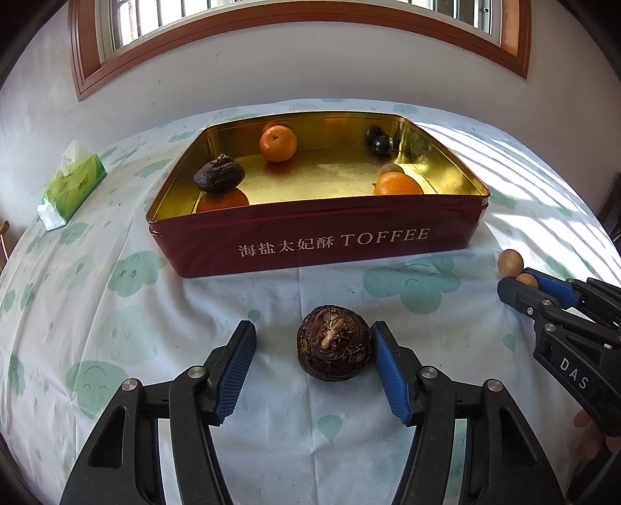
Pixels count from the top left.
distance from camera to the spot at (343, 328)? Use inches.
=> roughly 4.1in
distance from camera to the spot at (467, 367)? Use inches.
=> roughly 4.2in
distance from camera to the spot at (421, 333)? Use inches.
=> roughly 4.8in
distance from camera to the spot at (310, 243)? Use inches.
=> roughly 5.5in
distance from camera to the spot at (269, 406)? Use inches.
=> roughly 4.0in
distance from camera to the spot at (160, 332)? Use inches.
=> roughly 4.9in
